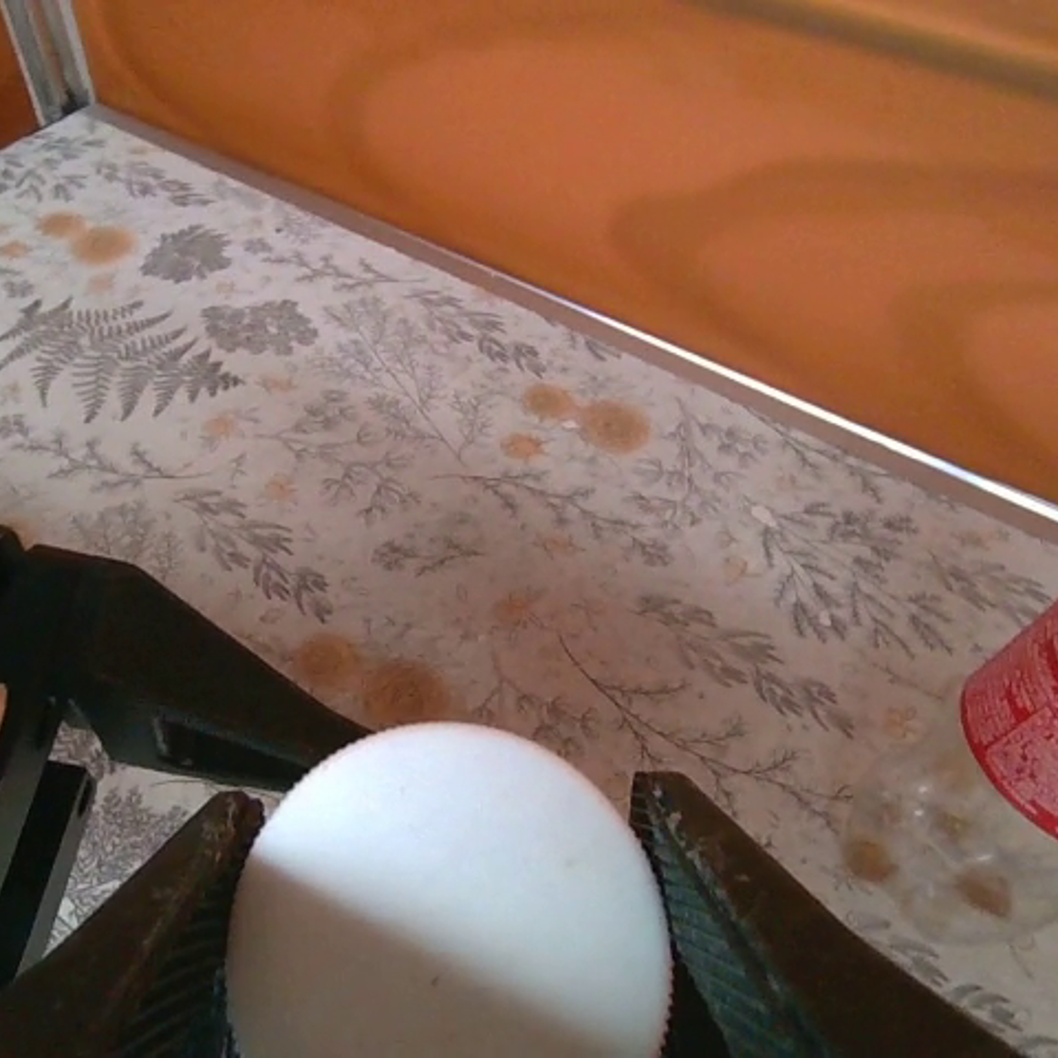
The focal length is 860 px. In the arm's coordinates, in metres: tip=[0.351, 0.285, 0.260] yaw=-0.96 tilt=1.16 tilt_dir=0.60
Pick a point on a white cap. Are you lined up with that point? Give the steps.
White cap: pixel (457, 893)
Going straight down, the gripper lands at: (442, 824)
Offset right in the picture ≈ 0.000 m
Offset up in the picture ≈ -0.012 m
Picture right, in the arm's axes = (cos(yaw), sin(yaw)) = (cos(-0.96), sin(-0.96)) = (0.574, -0.819)
Picture up, in the arm's axes = (-sin(yaw), cos(yaw)) = (0.819, 0.574)
Move = offset right × picture right + offset up × picture up = 0.000 × (0.574, -0.819) + (-0.012) × (0.819, 0.574) = (-0.010, -0.007) m
New position = tip + move = (0.351, 0.285) + (-0.010, -0.007) = (0.341, 0.278) m
Length of the move = √((-0.010)² + (-0.007)²) = 0.012 m
Lined up (within 0.02 m)? 0.012 < 0.02, so yes
